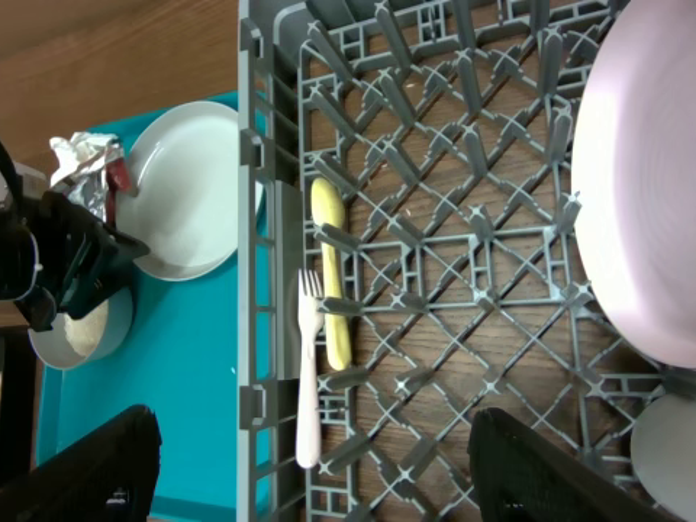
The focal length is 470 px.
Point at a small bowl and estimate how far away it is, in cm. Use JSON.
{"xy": [54, 350], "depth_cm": 49.7}
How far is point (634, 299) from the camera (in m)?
0.27
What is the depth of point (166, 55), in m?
0.55
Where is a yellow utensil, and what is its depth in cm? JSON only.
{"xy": [328, 212], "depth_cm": 38.8}
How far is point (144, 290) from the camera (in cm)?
50.3
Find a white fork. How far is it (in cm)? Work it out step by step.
Location: (309, 283)
Endpoints: (307, 467), (311, 270)
Apparent size = √((311 − 307)² + (467 − 270)²) = 197 px
Actual size ≈ 15.6 cm
Depth = focal length × actual size / apparent size = 470 × 15.6 / 197 = 37.2 cm
